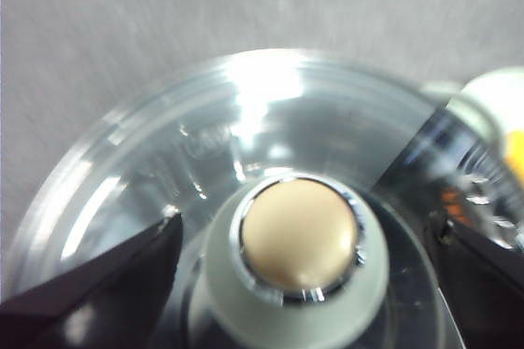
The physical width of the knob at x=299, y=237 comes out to 39 millimetres.
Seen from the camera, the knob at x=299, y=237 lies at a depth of 141 millimetres.
